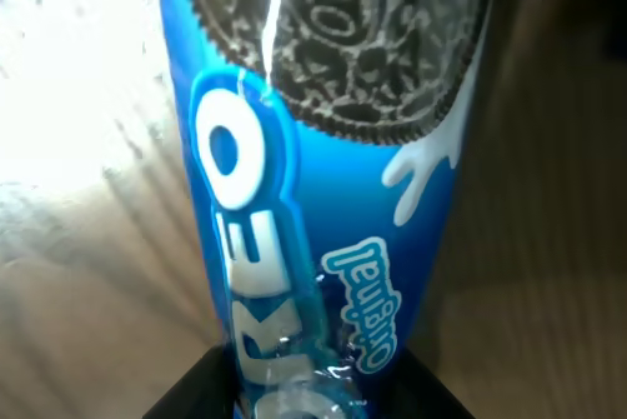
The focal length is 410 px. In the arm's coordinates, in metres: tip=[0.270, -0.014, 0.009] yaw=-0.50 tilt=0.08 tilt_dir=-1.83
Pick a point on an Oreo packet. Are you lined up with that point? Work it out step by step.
Oreo packet: pixel (315, 249)
Spot straight below the gripper: (300, 300)
Error right in the picture ~ 0.001 m
Error up in the picture ~ 0.044 m
Picture right, in the arm's axes = (cos(yaw), sin(yaw)) = (cos(-0.50), sin(-0.50)) = (0.878, -0.479)
Picture up, in the arm's axes = (-sin(yaw), cos(yaw)) = (0.479, 0.878)
Move = error right * picture right + error up * picture up = 0.001 * (0.878, -0.479) + 0.044 * (0.479, 0.878) = (0.022, 0.038) m
New position = tip + move = (0.270, -0.014) + (0.022, 0.038) = (0.292, 0.024) m
Distance to move = sqrt(0.022**2 + 0.038**2) = 0.044 m
Lined up (within 0.02 m)? 0.044 >= 0.02, so no
